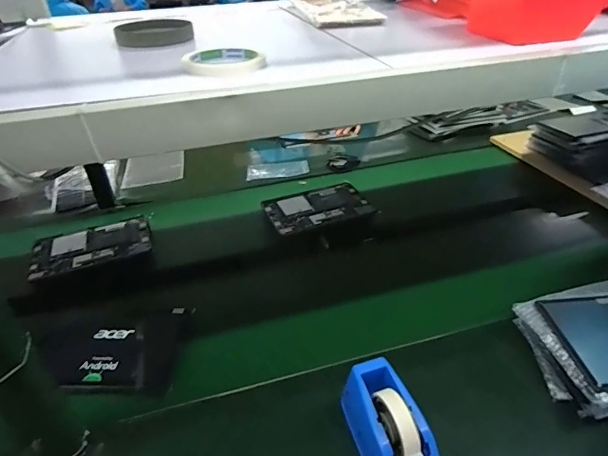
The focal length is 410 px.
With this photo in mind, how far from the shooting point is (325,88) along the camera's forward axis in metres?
0.420

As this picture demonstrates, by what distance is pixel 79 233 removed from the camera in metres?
1.001

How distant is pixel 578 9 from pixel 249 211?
0.769 m

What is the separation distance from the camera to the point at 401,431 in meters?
0.498

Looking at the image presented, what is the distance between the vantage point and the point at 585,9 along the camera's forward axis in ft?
1.819

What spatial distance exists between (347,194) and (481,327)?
49.7cm

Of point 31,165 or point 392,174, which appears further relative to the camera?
point 392,174

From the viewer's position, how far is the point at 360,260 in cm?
93.9

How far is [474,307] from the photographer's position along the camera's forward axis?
77.2 cm

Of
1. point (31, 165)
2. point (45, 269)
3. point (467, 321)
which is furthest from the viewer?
point (45, 269)

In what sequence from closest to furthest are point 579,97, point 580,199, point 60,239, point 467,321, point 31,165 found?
1. point 31,165
2. point 467,321
3. point 60,239
4. point 580,199
5. point 579,97

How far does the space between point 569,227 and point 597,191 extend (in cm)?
18.1

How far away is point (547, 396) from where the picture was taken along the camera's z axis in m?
0.641

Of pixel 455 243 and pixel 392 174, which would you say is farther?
pixel 392 174

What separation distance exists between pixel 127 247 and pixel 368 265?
54.7cm

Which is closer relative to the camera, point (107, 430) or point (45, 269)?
point (107, 430)

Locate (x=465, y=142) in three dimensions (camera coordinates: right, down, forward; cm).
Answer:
(53.5, -28.3, 139.0)

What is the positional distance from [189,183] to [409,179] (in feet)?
2.119

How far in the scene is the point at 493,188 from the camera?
3.775 ft

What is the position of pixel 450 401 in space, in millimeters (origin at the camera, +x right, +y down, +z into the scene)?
(229, 272, 654)

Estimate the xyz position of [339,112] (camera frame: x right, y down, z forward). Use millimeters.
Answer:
(37, -122, 438)

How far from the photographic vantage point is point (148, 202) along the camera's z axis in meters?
1.142

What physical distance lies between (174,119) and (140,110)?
0.032m
